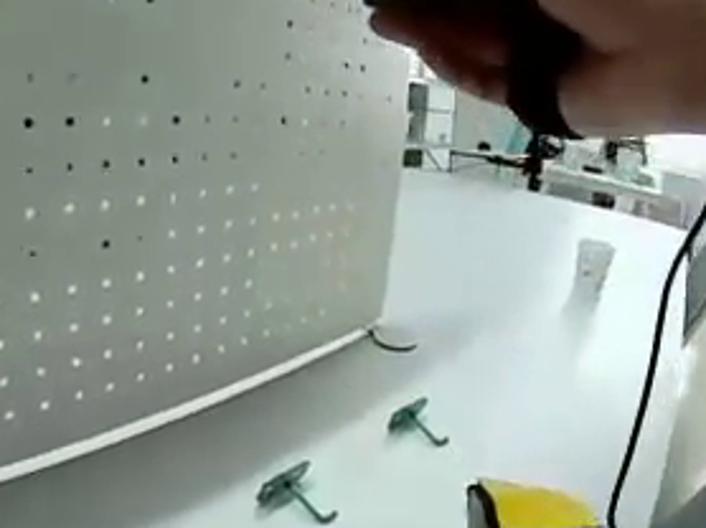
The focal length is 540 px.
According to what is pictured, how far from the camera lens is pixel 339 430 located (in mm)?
422

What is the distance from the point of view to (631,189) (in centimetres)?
322.2

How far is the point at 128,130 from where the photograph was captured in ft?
0.981

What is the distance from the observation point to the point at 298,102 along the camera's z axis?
0.417 meters

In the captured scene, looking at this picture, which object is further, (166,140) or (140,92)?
(166,140)

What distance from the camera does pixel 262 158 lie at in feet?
1.317

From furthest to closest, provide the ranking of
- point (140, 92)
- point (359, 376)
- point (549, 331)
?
point (549, 331) → point (359, 376) → point (140, 92)

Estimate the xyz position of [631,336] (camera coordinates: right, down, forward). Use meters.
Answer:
(0.401, 0.101, 0.686)

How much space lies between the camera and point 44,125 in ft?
0.829

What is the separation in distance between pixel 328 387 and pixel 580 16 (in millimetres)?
386

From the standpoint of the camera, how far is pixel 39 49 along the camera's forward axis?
236 mm

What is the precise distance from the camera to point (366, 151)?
51.3 cm

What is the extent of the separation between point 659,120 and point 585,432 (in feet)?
1.169

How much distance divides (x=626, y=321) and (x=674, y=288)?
0.322 metres

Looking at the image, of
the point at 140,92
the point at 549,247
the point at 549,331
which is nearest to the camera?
the point at 140,92

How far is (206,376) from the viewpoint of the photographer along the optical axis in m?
0.415

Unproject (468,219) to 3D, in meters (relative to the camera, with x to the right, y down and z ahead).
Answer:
(0.289, -0.106, 1.311)

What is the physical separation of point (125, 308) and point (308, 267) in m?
0.190

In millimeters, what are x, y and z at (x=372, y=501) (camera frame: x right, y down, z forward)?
(19, 160, 343)

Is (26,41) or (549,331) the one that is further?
(549,331)

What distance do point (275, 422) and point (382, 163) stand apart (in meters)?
0.275

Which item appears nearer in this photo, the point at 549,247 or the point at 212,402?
the point at 212,402

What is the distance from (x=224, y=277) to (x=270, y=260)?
5.0 cm
